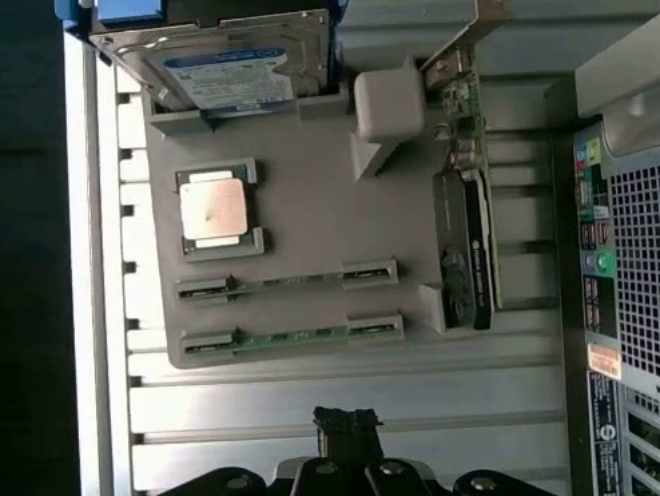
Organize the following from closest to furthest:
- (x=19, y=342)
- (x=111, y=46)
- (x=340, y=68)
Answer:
(x=111, y=46), (x=340, y=68), (x=19, y=342)

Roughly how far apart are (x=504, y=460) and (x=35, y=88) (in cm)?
130.1

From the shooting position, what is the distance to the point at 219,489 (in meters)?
0.096

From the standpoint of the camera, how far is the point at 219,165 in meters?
0.350

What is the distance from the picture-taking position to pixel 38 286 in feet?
3.995

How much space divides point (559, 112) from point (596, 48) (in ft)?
0.236

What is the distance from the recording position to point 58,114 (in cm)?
122.2

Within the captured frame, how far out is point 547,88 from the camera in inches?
14.51

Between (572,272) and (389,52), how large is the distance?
196 millimetres

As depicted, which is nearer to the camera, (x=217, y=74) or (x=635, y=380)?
(x=217, y=74)

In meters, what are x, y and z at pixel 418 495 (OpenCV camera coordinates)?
(0.016, 0.045, 0.098)

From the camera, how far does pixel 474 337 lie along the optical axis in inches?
14.47

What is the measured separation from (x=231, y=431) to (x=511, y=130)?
0.286 metres

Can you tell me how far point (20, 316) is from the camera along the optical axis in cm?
121.8

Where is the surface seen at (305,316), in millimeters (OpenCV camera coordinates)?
(-17, 46, 361)

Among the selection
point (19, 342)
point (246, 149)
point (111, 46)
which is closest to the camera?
point (111, 46)

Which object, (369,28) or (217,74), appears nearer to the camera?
(217,74)

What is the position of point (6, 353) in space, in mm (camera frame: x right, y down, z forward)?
(-758, 247, 1217)

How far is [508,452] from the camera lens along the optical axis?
14.45 inches

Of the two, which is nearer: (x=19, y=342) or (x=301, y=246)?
(x=301, y=246)

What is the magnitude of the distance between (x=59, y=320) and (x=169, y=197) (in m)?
1.022

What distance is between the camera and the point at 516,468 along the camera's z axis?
0.367m

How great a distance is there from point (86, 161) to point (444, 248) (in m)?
0.253
